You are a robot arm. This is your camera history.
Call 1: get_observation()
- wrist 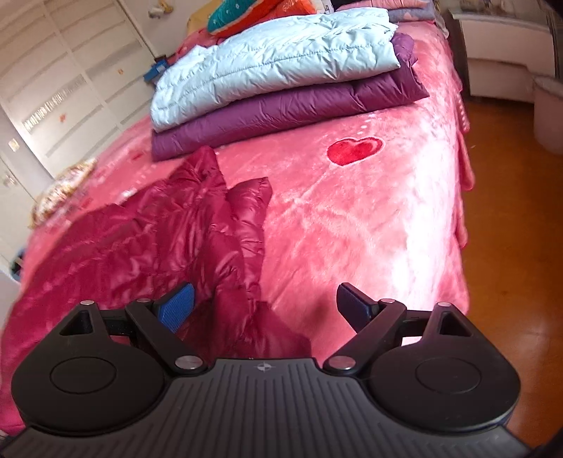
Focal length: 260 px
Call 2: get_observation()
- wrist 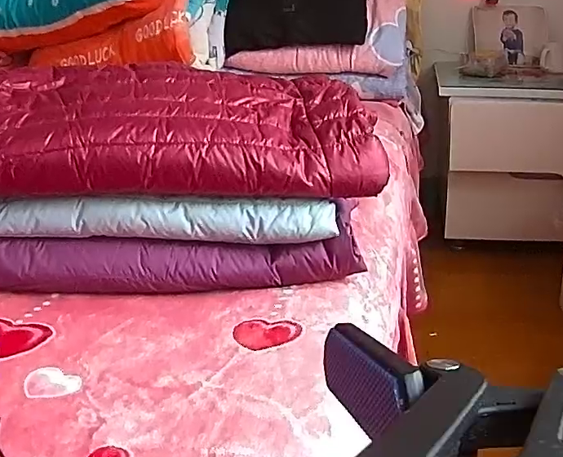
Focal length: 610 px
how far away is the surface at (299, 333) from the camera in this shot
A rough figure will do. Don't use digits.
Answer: fifty-five centimetres
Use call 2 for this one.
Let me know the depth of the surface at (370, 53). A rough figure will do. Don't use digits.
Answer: one hundred forty centimetres
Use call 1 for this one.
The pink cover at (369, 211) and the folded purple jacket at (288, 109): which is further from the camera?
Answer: the folded purple jacket
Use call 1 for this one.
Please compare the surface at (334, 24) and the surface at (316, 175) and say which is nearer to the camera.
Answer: the surface at (316, 175)
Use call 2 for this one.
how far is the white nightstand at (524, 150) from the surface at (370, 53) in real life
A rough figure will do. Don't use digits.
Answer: forty-six centimetres
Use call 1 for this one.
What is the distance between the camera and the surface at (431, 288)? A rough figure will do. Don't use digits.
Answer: twenty-one centimetres
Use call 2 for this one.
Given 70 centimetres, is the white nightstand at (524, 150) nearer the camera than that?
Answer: nope
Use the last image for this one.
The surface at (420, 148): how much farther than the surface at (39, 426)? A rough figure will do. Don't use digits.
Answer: one hundred twenty-six centimetres
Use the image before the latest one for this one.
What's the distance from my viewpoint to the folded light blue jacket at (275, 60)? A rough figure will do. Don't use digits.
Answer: thirty-one centimetres
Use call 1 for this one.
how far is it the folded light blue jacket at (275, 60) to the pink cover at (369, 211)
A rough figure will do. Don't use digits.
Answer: twenty-five centimetres
